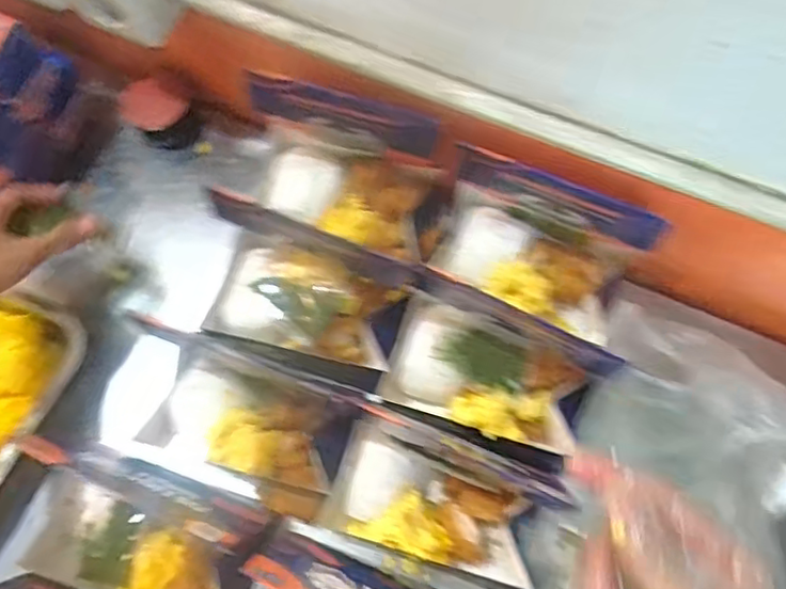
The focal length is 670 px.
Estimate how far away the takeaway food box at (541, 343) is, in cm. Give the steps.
Edge pixels: (408, 289), (612, 373)
Physical size: about 19.6 cm
Size in pixels = sqrt((612 - 408)^2 + (373 - 289)^2) = 221 px
Distance from the camera = focal length * physical size / size in pixels = 670 * 19.6 / 221 = 59.4 cm
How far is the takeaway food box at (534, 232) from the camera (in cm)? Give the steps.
Edge pixels: (457, 146), (658, 242)
Physical size: about 20.8 cm
Size in pixels = sqrt((658 - 457)^2 + (242 - 146)^2) = 223 px
Distance from the camera = focal length * physical size / size in pixels = 670 * 20.8 / 223 = 62.5 cm
